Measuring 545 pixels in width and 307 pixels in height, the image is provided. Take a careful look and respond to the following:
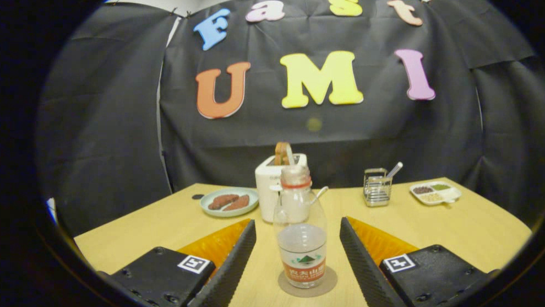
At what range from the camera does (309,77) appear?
0.701 m

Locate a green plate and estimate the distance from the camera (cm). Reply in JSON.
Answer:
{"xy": [229, 202], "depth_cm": 58.7}

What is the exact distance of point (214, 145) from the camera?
88.7 centimetres

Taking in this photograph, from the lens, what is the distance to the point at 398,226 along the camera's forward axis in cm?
29.9

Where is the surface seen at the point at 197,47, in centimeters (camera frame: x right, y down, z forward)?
(-51.4, -77.1, 90.0)

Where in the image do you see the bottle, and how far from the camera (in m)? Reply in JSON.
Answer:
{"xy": [300, 231], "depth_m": 0.165}

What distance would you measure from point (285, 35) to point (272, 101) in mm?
414

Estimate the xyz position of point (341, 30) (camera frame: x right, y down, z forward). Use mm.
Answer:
(305, -680, 624)

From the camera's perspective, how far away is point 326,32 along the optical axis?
25.63 inches

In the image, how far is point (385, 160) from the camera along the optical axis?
64.2cm

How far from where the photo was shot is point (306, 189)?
175mm

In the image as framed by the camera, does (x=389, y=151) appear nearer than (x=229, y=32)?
Yes

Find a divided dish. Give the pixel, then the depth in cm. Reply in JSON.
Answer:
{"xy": [435, 192], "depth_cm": 38.7}

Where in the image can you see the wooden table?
(468,231)

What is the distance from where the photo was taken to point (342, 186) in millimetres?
710

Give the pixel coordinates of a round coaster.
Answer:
(313, 291)

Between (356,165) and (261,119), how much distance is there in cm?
46.7

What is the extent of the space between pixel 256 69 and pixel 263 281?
892 mm

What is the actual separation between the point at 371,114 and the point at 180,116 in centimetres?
100.3

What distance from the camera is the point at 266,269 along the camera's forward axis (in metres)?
0.254

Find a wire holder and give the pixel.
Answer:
(377, 187)

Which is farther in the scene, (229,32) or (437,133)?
(229,32)
